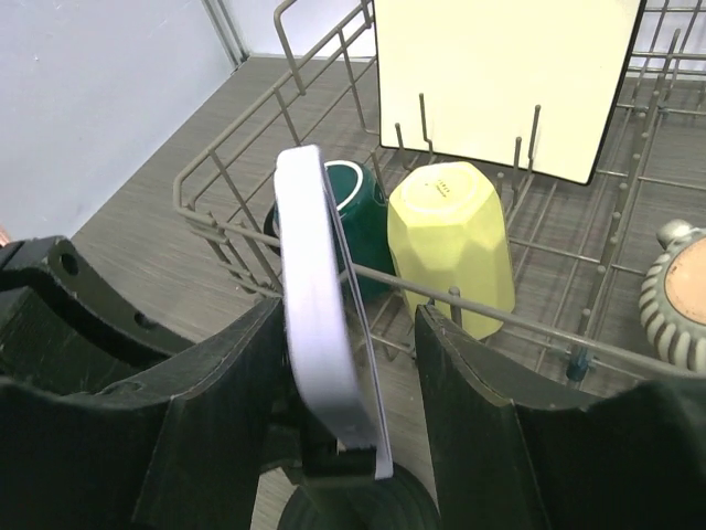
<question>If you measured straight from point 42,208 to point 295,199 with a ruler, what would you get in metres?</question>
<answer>0.658 m</answer>
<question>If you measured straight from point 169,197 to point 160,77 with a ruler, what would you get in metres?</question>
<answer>0.260 m</answer>
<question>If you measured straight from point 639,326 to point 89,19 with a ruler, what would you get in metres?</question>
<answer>0.748 m</answer>
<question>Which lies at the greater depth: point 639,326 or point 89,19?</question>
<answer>Point 89,19</answer>
